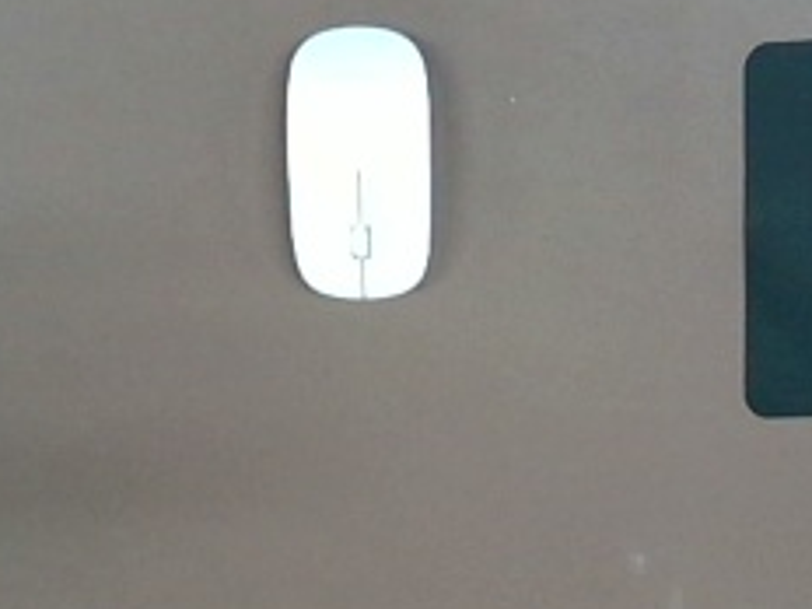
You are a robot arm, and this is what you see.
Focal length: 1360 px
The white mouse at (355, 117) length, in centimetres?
11.3
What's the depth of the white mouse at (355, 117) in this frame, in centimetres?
55.3
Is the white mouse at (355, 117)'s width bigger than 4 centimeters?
yes
